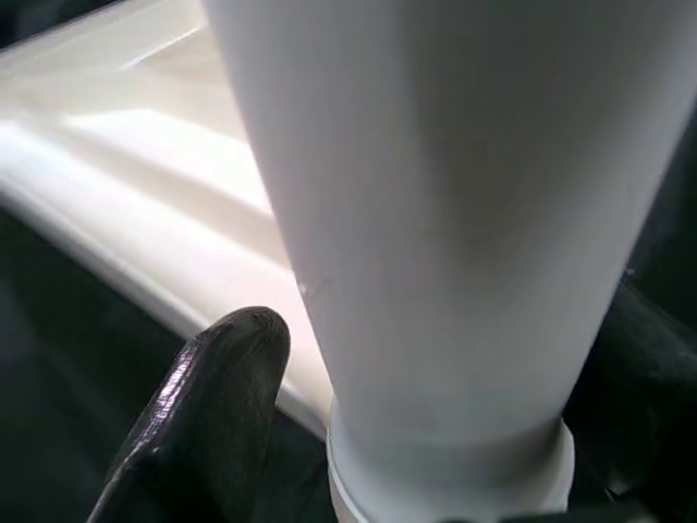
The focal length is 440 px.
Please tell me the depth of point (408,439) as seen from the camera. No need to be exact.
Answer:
Approx. 7 cm
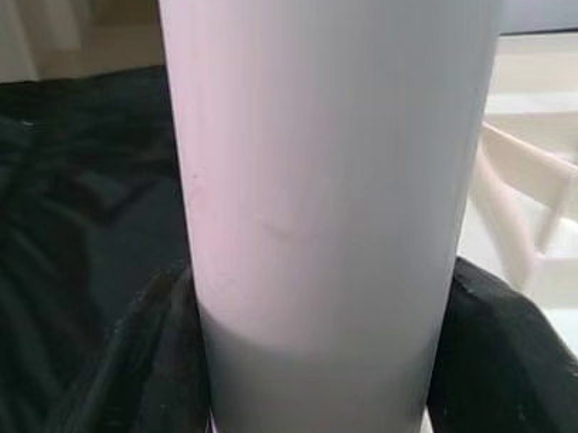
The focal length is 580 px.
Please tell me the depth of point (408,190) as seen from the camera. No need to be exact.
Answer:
Approx. 6 cm
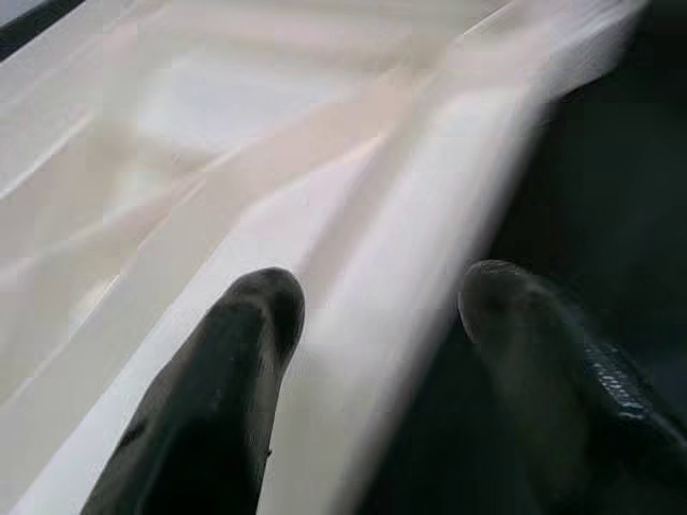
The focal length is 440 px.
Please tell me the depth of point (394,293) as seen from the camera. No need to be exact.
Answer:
Approx. 14 cm
